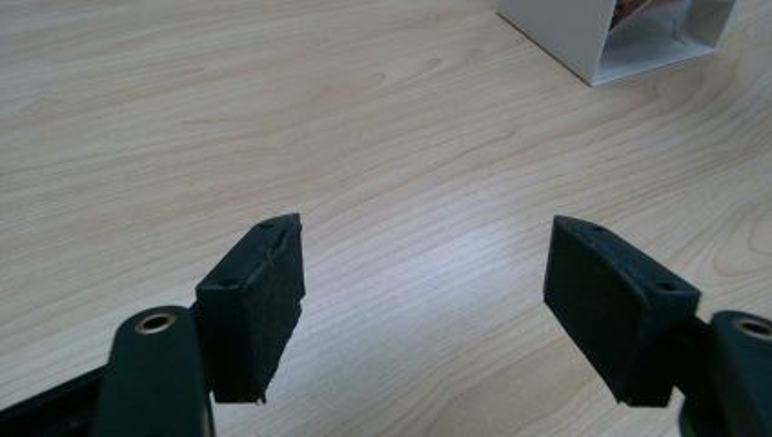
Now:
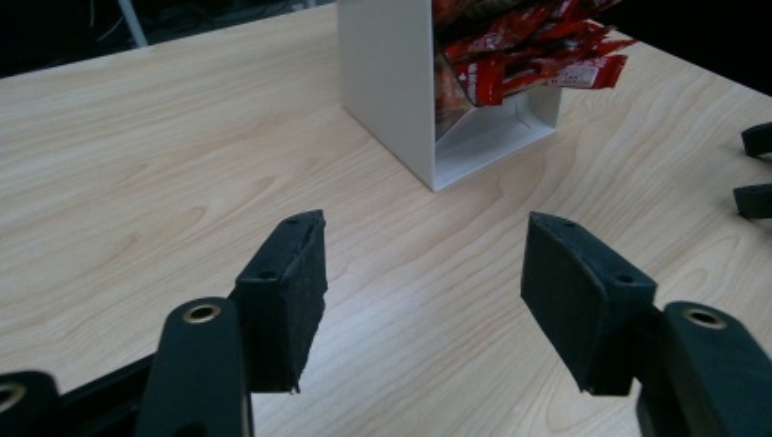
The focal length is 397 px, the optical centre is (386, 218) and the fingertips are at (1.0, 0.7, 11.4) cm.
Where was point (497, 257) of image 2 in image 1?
[655, 144]
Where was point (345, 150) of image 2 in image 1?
[503, 46]
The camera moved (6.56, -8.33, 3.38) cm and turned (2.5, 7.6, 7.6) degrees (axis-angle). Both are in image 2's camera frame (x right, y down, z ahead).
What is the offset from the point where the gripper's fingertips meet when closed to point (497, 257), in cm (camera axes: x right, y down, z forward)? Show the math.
In image 1: (655, 144)
Lens distortion: small
Without the rotation = (655, 144) rotated by (-2.5, -7.6, -7.6) degrees = (573, 138)
Shift in y = 138 − 257 = -119 px
Pixels from centre = 138 − 218 = -80 px
Depth = (focal length × move down − pixels from centre × move ahead) ÷ shift = (397 × (-8.33) − (-80) × 3.38) ÷ (-119) = (-3307.01 − (-270.4)) ÷ (-119) = -3036.61 ÷ (-119) = 25.5 cm
Right of the camera = (x − centre x) × depth ÷ focal length = (497 − 386) × 25.5 ÷ 397 = 7.1 cm
Down from the camera = (y − centre y) × depth ÷ focal length = (257 − 218) × 25.5 ÷ 397 = 2.5 cm
From the fingertips = (right, down, depth) − fingertips = (7.1, 2.5, 25.5) − (1.0, 0.7, 11.4) = (6.1, 1.8, 14.1) cm
Would the fingertips close on that exact spot? no
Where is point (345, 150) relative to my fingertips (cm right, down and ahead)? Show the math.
In image 1: (503, 46)
Lens distortion: small
Without the rotation = (503, 46) rotated by (-2.5, -7.6, -7.6) degrees = (425, 60)
Shift in y = 60 − 150 = -90 px
Pixels from centre = 60 − 218 = -158 px
Depth = (focal length × move down − pixels from centre × move ahead) ÷ shift = (397 × (-8.33) − (-158) × 3.38) ÷ (-90) = (-3307.01 − (-534.04)) ÷ (-90) = -2772.97 ÷ (-90) = 30.8 cm
Right of the camera = (x − centre x) × depth ÷ focal length = (345 − 386) × 30.8 ÷ 397 = -3.2 cm
Down from the camera = (y − centre y) × depth ÷ focal length = (150 − 218) × 30.8 ÷ 397 = -5.3 cm
From the fingertips = (right, down, depth) − fingertips = (-3.2, -5.3, 30.8) − (1.0, 0.7, 11.4) = (-4.2, -6.0, 19.4) cm
Would the fingertips close on that exact spot? no
